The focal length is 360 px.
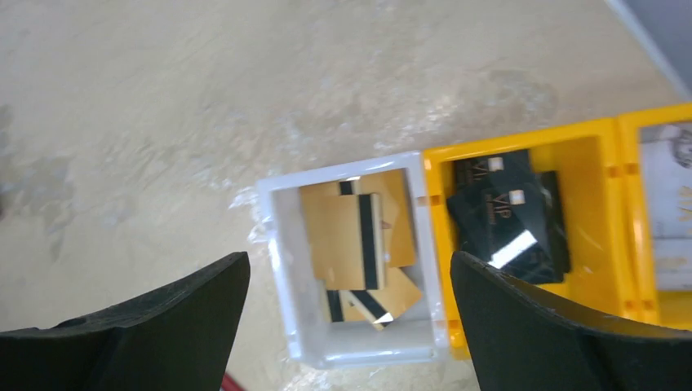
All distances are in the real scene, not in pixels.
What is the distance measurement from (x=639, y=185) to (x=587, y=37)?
0.140 m

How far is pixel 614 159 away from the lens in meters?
0.219

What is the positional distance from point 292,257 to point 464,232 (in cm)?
14.4

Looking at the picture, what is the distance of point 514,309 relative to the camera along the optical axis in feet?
0.296

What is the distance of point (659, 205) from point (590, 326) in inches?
10.88

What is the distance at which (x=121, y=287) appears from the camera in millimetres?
380

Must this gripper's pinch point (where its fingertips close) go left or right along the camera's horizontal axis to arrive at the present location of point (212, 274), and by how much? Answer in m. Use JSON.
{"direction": "left", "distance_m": 0.042}

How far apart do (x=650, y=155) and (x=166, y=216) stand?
1.415ft

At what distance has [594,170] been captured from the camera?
0.233 meters

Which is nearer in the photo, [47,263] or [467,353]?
[467,353]

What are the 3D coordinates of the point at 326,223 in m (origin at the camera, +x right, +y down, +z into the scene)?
(-0.024, 0.021, 0.317)

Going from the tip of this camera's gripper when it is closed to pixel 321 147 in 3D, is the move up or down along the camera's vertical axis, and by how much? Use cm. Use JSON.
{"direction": "up", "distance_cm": 7.5}

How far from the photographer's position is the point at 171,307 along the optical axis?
0.277 feet

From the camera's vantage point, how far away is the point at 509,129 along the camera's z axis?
11.82 inches

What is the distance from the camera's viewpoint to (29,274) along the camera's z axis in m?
0.397

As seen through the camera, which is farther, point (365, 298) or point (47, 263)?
point (47, 263)

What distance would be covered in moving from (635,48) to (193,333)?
36.1 cm

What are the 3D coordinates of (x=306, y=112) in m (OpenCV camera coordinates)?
(-0.042, -0.081, 0.326)

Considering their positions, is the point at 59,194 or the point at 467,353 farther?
the point at 59,194

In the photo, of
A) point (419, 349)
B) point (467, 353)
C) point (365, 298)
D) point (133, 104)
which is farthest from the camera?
point (133, 104)

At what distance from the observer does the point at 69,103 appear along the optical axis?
363 mm

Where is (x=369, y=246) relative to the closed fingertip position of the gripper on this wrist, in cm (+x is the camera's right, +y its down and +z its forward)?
(1.7, 1.4, 16.4)

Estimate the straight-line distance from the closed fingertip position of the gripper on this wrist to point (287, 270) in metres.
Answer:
0.129

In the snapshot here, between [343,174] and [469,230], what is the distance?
124 mm

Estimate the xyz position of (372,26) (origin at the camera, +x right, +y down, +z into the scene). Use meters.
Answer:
(0.017, -0.152, 0.307)

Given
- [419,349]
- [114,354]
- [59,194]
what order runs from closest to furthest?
1. [114,354]
2. [419,349]
3. [59,194]

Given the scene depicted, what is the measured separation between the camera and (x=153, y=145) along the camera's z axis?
35.4 centimetres
